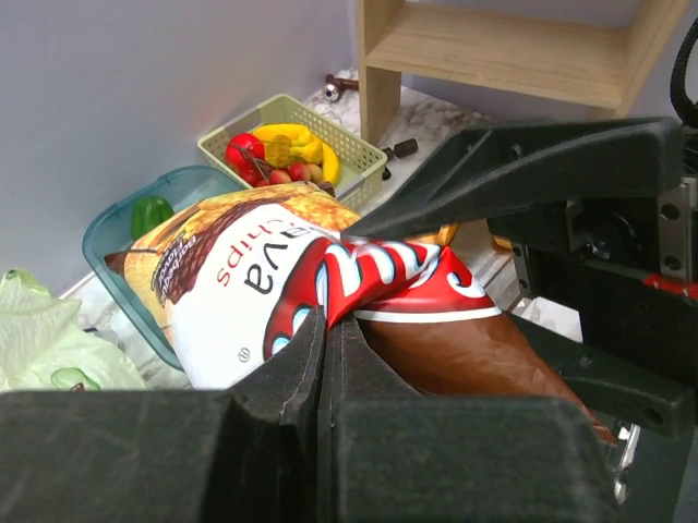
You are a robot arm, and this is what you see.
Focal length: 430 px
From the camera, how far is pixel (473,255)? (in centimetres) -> Maybe 69.5 centimetres.
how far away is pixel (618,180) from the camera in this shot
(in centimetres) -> Its depth is about 13.1 centimetres.
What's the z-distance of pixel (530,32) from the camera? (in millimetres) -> Around 678 millimetres.
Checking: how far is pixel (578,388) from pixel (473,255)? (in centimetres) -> Straight line: 53.1 centimetres.
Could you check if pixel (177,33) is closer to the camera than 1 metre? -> Yes.
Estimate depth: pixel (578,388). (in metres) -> Roughly 0.179 metres.
